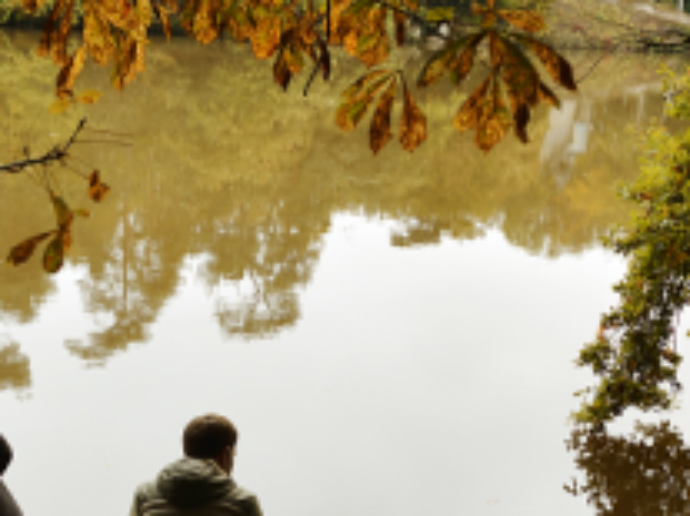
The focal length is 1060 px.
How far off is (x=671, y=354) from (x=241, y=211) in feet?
23.5

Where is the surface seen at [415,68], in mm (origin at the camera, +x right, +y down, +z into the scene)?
(1846, -5058, 28108)

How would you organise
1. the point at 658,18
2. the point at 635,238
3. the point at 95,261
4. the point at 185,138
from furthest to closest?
1. the point at 658,18
2. the point at 185,138
3. the point at 95,261
4. the point at 635,238

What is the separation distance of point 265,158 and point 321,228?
384 centimetres

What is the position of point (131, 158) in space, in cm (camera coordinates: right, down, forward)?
(-300, -140, 1475)

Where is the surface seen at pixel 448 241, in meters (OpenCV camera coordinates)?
(1.09, -0.18, 11.25)

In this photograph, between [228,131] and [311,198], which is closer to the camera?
[311,198]

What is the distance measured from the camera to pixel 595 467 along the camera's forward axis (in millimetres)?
6138

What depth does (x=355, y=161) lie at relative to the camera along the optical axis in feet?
49.6

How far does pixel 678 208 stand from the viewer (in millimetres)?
5453

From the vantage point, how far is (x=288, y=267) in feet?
32.0

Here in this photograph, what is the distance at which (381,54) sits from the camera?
5.15 ft

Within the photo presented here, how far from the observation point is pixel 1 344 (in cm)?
749

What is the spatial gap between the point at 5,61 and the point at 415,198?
48.6 feet

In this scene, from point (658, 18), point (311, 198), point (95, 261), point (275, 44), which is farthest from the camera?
point (658, 18)

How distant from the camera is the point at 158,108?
1912cm

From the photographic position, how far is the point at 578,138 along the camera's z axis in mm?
18902

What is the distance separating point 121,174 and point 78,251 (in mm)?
3684

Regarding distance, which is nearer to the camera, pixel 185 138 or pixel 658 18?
pixel 185 138

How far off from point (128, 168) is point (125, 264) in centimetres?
460

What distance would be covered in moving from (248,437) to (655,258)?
2.51 metres

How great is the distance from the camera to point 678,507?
576 cm

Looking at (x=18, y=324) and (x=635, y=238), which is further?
(x=18, y=324)
